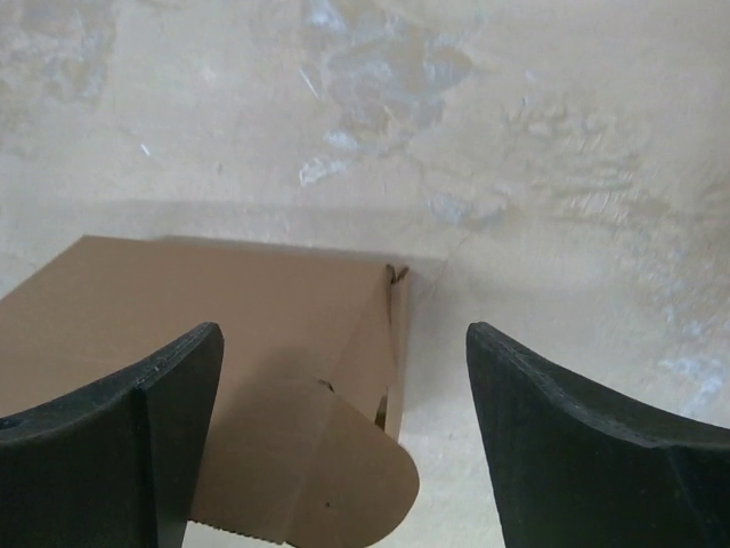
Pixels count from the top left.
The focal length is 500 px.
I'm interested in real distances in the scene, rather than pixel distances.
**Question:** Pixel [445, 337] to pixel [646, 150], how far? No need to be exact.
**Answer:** roughly 144 millimetres

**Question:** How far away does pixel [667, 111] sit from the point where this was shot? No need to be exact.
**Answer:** roughly 259 millimetres

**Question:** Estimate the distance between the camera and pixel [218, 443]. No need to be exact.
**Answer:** roughly 145 millimetres

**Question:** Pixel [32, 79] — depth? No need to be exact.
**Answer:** roughly 322 millimetres

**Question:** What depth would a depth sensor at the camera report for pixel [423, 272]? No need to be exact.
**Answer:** roughly 286 millimetres

